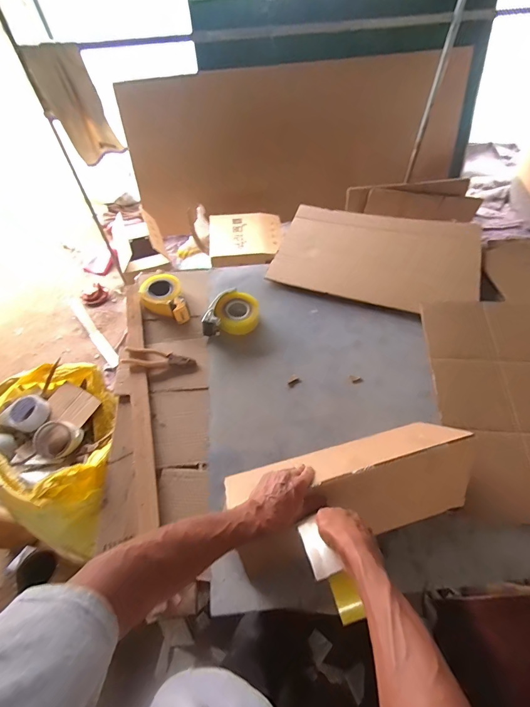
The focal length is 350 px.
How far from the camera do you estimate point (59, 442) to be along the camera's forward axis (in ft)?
2.944

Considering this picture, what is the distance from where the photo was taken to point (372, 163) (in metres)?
2.356

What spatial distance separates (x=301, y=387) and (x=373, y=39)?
1998 millimetres

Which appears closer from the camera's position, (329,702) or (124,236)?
(329,702)

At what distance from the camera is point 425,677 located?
0.271 meters

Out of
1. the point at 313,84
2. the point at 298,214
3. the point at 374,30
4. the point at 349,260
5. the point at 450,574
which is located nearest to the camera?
the point at 450,574

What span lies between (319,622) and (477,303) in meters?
1.151

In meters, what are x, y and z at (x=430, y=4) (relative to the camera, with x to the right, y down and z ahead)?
(0.793, -1.675, 1.682)

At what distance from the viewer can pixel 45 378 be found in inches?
39.71

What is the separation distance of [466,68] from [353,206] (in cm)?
109.4

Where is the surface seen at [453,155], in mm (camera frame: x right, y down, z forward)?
(1243, -1301, 2304)

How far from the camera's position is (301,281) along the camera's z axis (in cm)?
108.5

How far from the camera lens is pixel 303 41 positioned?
1838mm

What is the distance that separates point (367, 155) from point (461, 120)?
1.866 ft

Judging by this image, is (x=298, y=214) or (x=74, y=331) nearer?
(x=298, y=214)

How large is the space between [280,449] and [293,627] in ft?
2.328

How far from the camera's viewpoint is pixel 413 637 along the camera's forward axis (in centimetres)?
30.1

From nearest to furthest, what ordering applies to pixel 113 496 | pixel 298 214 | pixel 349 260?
pixel 113 496 → pixel 349 260 → pixel 298 214

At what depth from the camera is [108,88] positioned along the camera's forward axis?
172.9cm

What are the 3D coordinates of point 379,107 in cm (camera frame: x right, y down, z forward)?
(68.7, -147.8, 210.5)

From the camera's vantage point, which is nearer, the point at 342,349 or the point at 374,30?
the point at 342,349

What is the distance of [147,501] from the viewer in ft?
2.495

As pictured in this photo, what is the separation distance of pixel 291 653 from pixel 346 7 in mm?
2692
